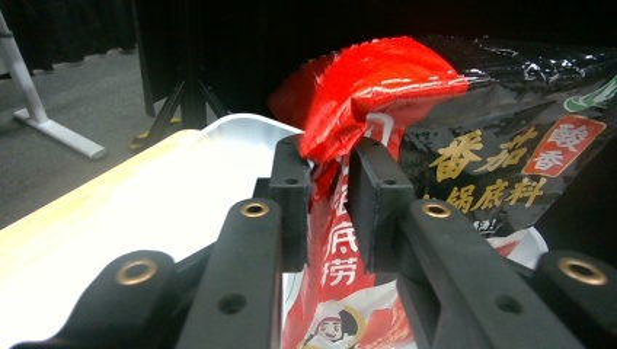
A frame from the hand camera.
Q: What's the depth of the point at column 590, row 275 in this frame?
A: That's 6.0 cm.
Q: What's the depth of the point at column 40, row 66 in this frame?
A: That's 170.2 cm.
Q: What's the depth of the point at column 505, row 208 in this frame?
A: That's 16.4 cm.
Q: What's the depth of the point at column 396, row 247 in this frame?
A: That's 8.4 cm.
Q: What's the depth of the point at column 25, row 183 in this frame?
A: That's 111.5 cm.
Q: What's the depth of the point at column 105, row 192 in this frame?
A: That's 31.7 cm.
